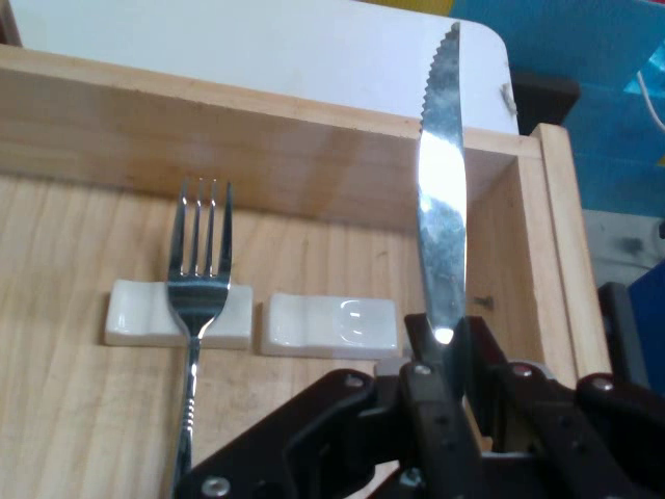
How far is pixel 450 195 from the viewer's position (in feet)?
0.599

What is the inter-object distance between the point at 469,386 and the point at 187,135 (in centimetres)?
23.4

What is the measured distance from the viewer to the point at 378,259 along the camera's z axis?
0.396 meters

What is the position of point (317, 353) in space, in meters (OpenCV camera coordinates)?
(-0.009, 0.059, 0.349)

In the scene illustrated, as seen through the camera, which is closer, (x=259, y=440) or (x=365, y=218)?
(x=259, y=440)

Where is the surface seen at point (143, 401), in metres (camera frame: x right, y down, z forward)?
(-0.097, 0.079, 0.324)

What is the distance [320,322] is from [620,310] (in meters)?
0.173

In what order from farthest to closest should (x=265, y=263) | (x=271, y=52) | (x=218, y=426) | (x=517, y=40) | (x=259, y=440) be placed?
(x=517, y=40)
(x=271, y=52)
(x=265, y=263)
(x=218, y=426)
(x=259, y=440)

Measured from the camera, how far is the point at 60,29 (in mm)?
463

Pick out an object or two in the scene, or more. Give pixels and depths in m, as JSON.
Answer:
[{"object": "knife blade", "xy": [442, 208], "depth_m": 0.182}, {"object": "fork", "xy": [198, 282], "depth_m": 0.330}]

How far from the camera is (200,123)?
13.10 inches

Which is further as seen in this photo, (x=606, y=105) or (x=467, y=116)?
(x=606, y=105)

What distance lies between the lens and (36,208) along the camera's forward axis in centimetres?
36.7

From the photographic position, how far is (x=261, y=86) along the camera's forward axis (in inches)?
18.80

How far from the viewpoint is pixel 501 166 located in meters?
0.350

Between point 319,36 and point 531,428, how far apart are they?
0.459 metres

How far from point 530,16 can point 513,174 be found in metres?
0.558

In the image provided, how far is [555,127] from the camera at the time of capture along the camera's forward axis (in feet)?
1.169
